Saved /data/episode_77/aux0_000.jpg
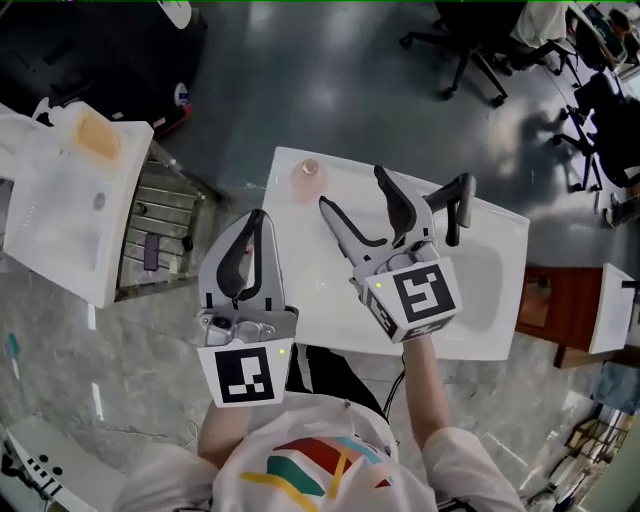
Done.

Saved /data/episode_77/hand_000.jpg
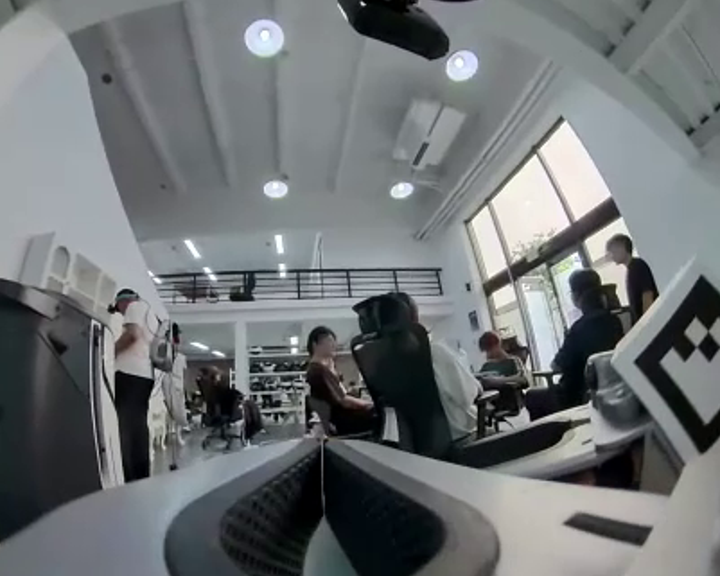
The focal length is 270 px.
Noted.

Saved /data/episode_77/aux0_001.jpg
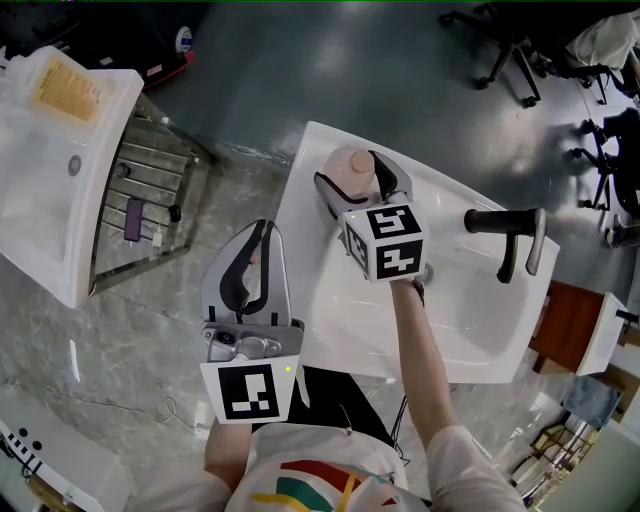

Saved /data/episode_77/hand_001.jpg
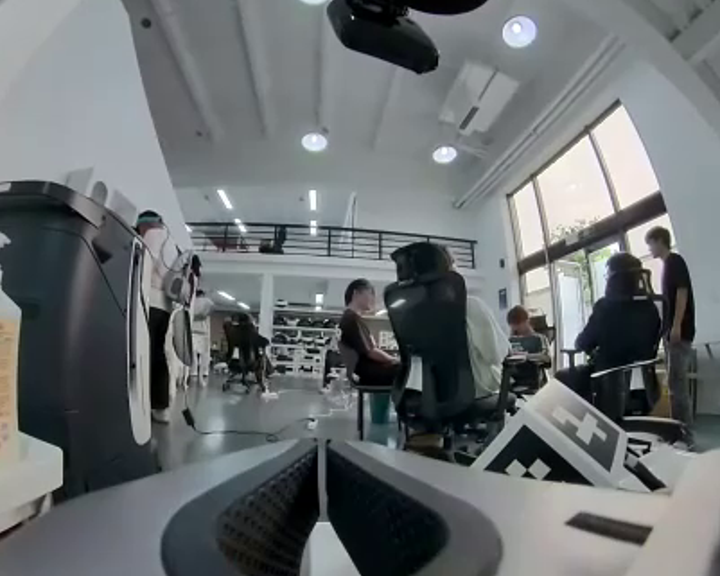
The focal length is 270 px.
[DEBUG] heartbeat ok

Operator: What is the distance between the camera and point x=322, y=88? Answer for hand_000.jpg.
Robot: Roughly 4.60 m.
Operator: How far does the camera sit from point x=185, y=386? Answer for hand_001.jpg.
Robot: Roughly 2.91 m.
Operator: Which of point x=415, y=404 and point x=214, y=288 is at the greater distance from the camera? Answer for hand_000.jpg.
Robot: Point x=214, y=288.
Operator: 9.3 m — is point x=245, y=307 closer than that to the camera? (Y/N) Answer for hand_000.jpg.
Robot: Y.
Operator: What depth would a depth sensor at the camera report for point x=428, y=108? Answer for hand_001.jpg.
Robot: Roughly 5.44 m.
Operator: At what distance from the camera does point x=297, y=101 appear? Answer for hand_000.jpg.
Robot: Roughly 4.76 m.
